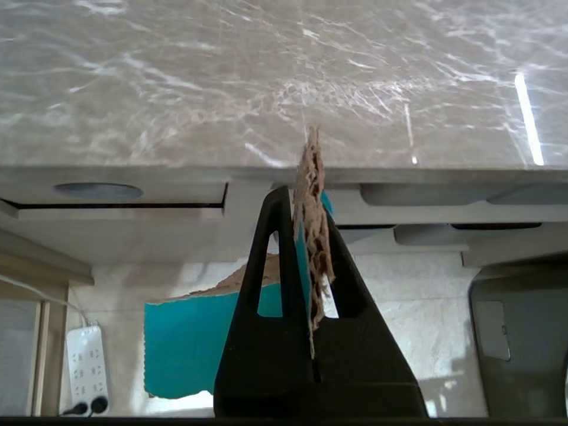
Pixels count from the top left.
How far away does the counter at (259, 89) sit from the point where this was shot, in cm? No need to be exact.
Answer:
About 33 centimeters
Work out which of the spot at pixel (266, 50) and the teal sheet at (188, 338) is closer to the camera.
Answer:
The teal sheet at (188, 338)
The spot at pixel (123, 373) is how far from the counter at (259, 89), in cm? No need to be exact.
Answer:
About 97 centimeters
